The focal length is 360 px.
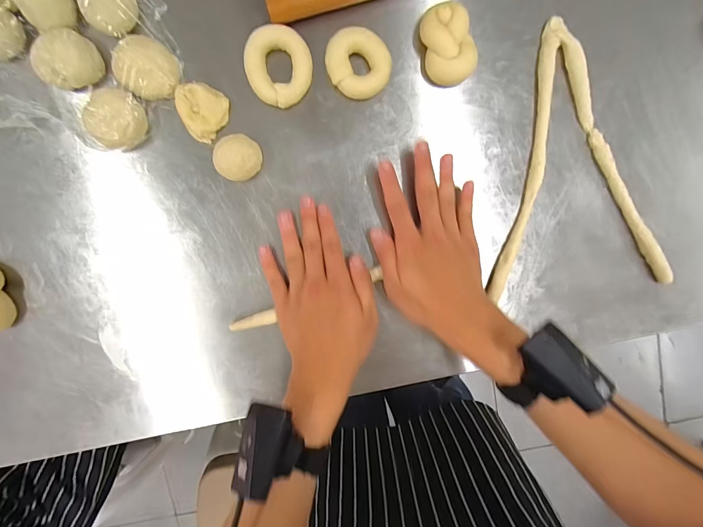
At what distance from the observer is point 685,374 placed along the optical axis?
4.231 feet

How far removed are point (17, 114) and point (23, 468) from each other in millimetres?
700

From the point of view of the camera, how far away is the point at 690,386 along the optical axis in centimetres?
130.3

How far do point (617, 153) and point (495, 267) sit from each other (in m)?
0.19

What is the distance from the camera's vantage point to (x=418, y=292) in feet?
1.15

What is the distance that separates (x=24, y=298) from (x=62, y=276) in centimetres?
4.8

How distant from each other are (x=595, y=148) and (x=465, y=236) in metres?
0.18

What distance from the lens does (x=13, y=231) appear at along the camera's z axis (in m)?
0.37

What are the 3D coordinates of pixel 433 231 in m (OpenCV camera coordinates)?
(0.083, -0.033, 0.364)

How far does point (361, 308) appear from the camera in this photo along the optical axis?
36.0 centimetres

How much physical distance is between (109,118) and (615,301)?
573 mm

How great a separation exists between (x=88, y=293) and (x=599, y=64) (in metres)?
0.60

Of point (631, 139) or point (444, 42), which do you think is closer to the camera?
point (444, 42)

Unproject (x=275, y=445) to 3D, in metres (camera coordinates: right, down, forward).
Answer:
(-0.060, 0.145, 0.286)

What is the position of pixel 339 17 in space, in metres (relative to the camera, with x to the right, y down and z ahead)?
(-0.012, -0.249, 0.363)

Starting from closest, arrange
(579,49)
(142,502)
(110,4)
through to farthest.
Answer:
(110,4) → (579,49) → (142,502)

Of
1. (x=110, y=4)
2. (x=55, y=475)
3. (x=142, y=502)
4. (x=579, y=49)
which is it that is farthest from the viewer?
(x=142, y=502)

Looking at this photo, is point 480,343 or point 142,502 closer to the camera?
point 480,343

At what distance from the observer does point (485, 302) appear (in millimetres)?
352

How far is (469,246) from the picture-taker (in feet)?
1.23

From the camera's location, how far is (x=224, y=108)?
1.180ft

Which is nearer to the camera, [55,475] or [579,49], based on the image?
[579,49]

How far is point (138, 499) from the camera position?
1.22 meters
